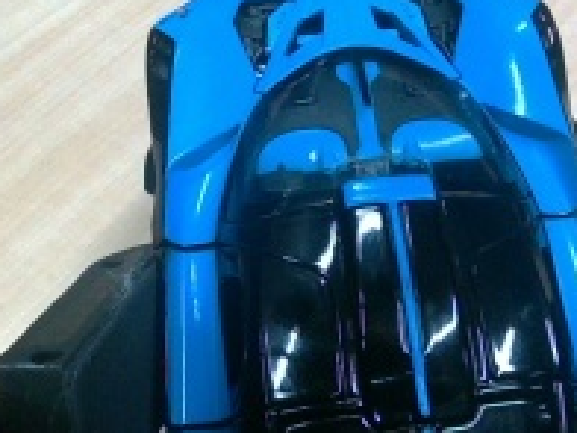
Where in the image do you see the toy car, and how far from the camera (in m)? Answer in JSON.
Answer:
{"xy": [381, 298], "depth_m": 0.078}

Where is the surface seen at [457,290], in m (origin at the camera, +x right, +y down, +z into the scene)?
(0.021, 0.009, 0.078)

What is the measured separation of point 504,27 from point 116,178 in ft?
0.425

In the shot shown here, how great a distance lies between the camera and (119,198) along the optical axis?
0.190 m

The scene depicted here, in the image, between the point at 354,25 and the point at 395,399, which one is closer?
the point at 395,399

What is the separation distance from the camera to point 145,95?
0.207 m

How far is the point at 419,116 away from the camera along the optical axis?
0.089 metres

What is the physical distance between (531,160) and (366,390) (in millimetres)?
40

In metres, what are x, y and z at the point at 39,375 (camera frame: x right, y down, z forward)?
(-0.024, 0.016, 0.063)

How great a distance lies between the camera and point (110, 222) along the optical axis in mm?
187

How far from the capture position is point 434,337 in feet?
0.249

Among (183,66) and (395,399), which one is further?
(183,66)

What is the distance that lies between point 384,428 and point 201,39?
2.49 inches

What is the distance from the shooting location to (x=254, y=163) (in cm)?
8.9

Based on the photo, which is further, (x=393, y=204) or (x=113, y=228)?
(x=113, y=228)

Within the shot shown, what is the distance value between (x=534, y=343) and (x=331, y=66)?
0.047 metres

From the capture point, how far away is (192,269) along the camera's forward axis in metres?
0.087

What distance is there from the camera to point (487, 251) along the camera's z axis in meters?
0.080
